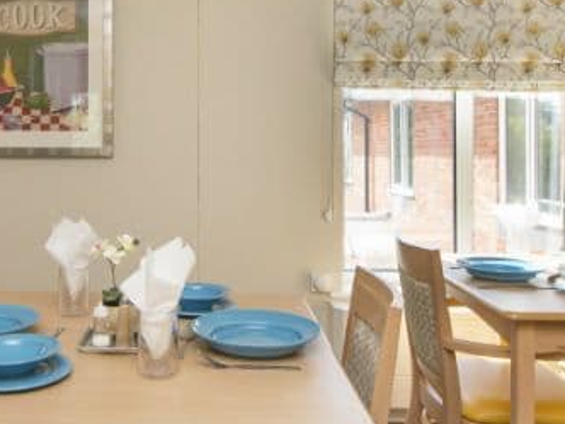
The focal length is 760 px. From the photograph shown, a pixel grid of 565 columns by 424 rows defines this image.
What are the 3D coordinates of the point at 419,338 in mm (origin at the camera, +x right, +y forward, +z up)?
(413, 2415, -390)

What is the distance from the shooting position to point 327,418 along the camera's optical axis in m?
1.28

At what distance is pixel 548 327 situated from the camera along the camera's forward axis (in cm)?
211

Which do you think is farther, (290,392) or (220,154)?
(220,154)

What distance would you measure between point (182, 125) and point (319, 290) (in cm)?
94

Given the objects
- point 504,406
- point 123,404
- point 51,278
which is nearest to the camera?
point 123,404

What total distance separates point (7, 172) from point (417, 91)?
6.14 feet

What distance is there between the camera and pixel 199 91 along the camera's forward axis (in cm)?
334

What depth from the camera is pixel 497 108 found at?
3667 millimetres

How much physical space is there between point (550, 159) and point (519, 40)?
62cm

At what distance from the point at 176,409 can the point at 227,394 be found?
12 cm

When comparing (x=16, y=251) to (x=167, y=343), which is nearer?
(x=167, y=343)

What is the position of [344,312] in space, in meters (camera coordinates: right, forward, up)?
(0.26, 3.37, -0.44)

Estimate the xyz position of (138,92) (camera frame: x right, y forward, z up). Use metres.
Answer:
(-0.63, 3.31, 0.52)

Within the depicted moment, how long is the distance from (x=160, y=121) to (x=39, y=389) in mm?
2101

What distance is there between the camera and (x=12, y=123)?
10.6 feet

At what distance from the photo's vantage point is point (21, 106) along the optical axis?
10.6 feet

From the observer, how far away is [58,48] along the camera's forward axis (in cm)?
323

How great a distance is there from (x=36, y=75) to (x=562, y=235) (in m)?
2.47

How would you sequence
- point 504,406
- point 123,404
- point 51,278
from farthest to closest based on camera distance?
point 51,278 → point 504,406 → point 123,404

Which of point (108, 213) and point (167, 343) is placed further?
point (108, 213)

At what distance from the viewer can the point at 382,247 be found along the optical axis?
3.59 m

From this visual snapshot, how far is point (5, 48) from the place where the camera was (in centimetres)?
322
